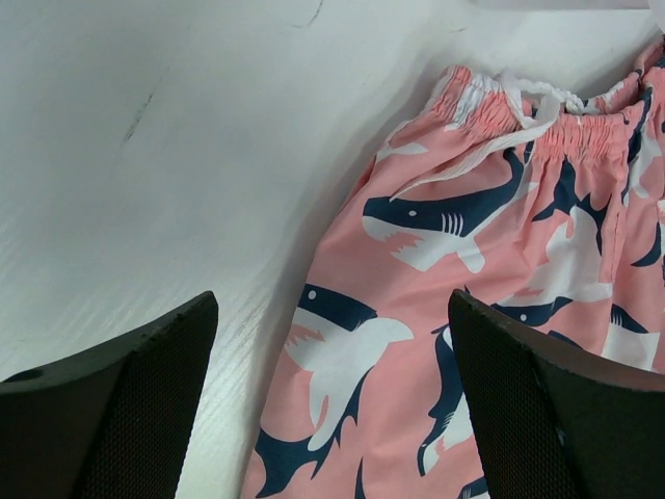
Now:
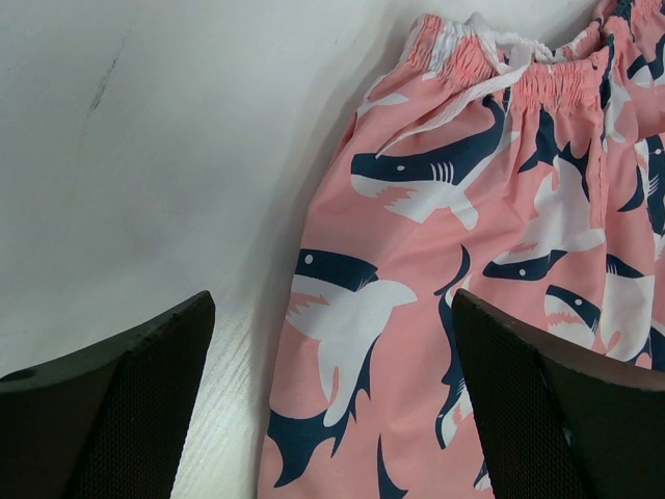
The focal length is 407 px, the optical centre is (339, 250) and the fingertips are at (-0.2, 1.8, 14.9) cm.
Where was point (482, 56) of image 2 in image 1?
[508, 111]
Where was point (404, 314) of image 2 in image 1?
[399, 349]
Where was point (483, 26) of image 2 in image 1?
[512, 83]
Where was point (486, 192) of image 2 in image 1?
[496, 240]
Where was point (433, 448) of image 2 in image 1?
[413, 475]
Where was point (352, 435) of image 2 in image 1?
[334, 459]
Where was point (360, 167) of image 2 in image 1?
[372, 211]
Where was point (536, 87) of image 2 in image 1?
[562, 138]
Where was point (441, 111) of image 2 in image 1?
[459, 161]
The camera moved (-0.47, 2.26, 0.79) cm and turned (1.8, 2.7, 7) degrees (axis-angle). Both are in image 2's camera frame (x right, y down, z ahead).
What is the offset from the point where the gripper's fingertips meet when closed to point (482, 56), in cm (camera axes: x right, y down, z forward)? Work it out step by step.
Match in image 1: (508, 111)
Lens distortion: small
Without the rotation = (508, 111) rotated by (-1.8, -2.7, -7) degrees = (468, 110)
Disparity in y = 110 - 56 = 54 px
Pixels from centre = 110 - 250 = -140 px
Depth = (focal length * move down - pixels from centre * move ahead) / disparity = (407 * 2.26 - (-140) * 0.79) / 54 = (919.82 - (-110.6)) / 54 = 1030.42 / 54 = 19.1 cm
Right of the camera = (x - centre x) * depth / focal length = (482 - 339) * 19.1 / 407 = 6.7 cm
Down from the camera = (y - centre y) * depth / focal length = (56 - 250) * 19.1 / 407 = -9.1 cm
From the fingertips = (right, down, depth) - fingertips = (6.7, -9.1, 19.1) - (-0.2, 1.8, 14.9) = (6.9, -10.9, 4.2) cm
Between the fingers? no
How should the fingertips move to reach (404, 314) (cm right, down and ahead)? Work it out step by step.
Match in image 1: (399, 349)
Lens distortion: small
Without the rotation = (399, 349) rotated by (-1.8, -2.7, -7) degrees = (392, 355)
Disparity in y = 355 - 314 = 41 px
Pixels from centre = 355 - 250 = 105 px
Depth = (focal length * move down - pixels from centre * move ahead) / disparity = (407 * 2.26 - 105 * 0.79) / 41 = (919.82 - 82.95) / 41 = 836.87 / 41 = 20.4 cm
Right of the camera = (x - centre x) * depth / focal length = (404 - 339) * 20.4 / 407 = 3.3 cm
Down from the camera = (y - centre y) * depth / focal length = (314 - 250) * 20.4 / 407 = 3.2 cm
From the fingertips = (right, down, depth) - fingertips = (3.3, 3.2, 20.4) - (-0.2, 1.8, 14.9) = (3.5, 1.4, 5.5) cm
Between the fingers? no
